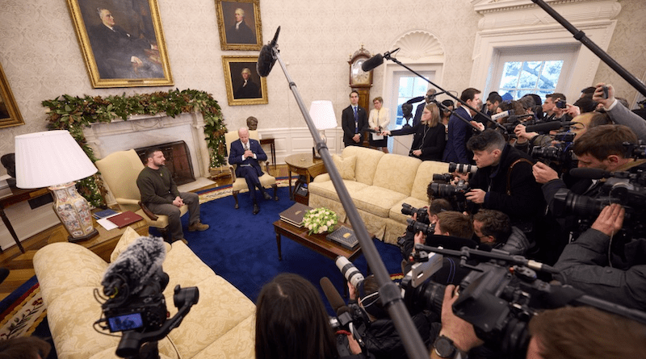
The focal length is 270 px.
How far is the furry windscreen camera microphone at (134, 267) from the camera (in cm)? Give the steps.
Opposite edges: (103, 294), (166, 242)
Actual size across the view ≈ 23.4 cm
Size in the image = sqrt((166 - 103)^2 + (294 - 242)^2) = 82 px
Depth = focal length * actual size / size in the image = 270 * 23.4 / 82 = 77.0 cm
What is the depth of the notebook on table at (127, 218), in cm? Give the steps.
Opposite edges: (107, 219), (143, 218)
Actual size across the view ≈ 37.7 cm
Size in the image = sqrt((143 - 107)^2 + (219 - 218)^2) = 36 px
Depth = focal length * actual size / size in the image = 270 * 37.7 / 36 = 282.8 cm
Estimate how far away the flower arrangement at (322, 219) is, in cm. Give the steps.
Opposite edges: (302, 220), (337, 220)
Actual size across the view ≈ 38.9 cm
Size in the image = 337 - 302 = 35 px
Depth = focal length * actual size / size in the image = 270 * 38.9 / 35 = 300.1 cm
